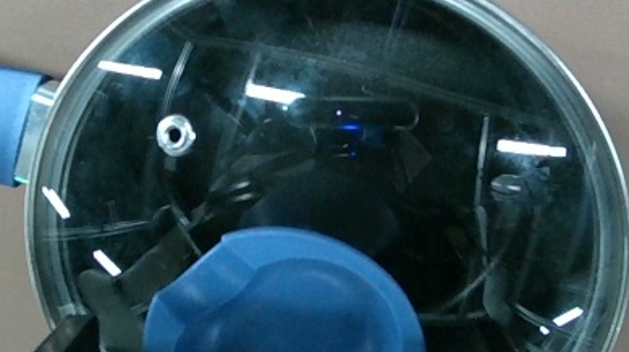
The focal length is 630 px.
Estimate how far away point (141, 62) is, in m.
0.173
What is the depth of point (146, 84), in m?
0.175
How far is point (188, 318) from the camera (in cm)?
13.4
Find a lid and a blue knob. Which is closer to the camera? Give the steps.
Lid: pixel (343, 96), depth ≈ 17.5 cm
Blue knob: pixel (285, 344), depth ≈ 13.5 cm
Compare the depths: 13.5 < 17.5
Closer: blue knob
